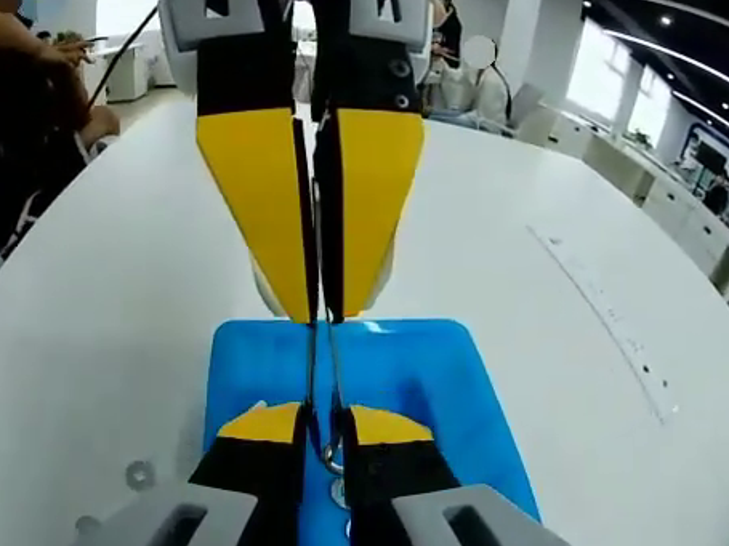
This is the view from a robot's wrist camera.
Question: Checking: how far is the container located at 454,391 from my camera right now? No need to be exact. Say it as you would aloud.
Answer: Sixteen centimetres.

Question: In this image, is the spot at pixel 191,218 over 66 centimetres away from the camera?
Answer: Nope.

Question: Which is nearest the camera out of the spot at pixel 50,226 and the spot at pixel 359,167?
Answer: The spot at pixel 359,167.

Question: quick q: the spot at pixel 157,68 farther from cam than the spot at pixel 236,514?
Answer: Yep.

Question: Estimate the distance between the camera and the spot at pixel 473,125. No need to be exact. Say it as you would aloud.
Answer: One hundred ninety-seven centimetres.

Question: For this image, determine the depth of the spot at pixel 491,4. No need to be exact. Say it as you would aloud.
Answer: Three hundred eighteen centimetres.

